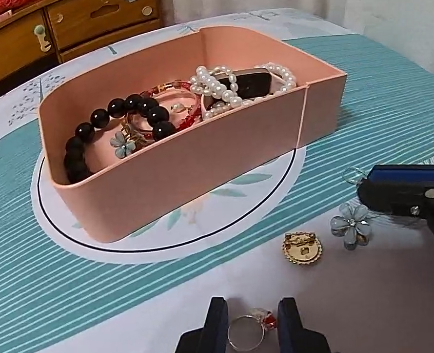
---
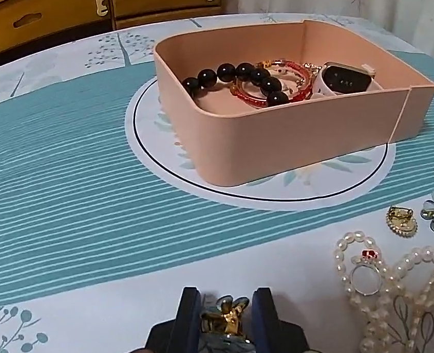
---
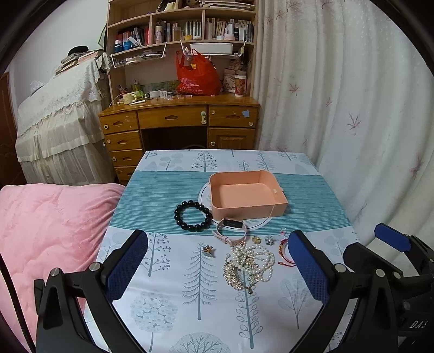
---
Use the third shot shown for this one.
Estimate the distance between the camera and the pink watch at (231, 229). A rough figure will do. 36 centimetres.
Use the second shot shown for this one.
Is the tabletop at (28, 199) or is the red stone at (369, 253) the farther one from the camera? The tabletop.
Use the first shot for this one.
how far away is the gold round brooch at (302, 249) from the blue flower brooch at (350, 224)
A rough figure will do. 3 centimetres.
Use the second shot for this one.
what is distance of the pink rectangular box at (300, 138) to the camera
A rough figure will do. 17 centimetres.
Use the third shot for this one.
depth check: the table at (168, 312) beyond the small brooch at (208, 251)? No.
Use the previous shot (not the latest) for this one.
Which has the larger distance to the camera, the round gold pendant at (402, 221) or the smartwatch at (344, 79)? The smartwatch.
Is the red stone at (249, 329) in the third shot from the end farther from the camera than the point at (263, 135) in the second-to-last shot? No.
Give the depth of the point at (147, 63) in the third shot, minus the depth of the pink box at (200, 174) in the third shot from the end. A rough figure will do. 99 centimetres.
